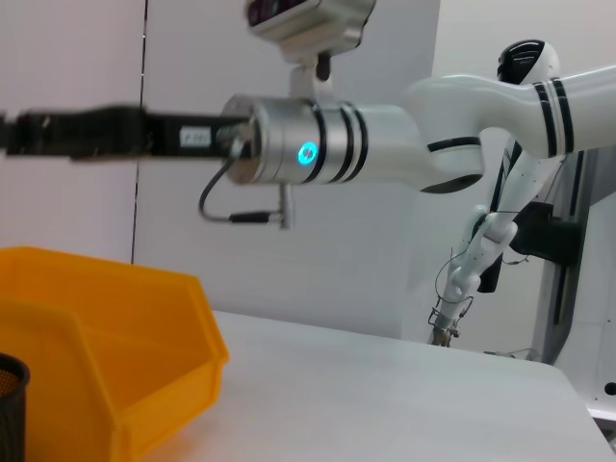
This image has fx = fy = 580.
What is the distance between the orange bin located at (106, 336) and the surface at (362, 288), measured point to point (mm)? Leave out the unit.
388
Find the depth of the orange bin located at (106, 336). In mm, please. Leave out the unit.
497
Find the depth of the surface at (530, 423). In mm, please. Leave out the unit.
548
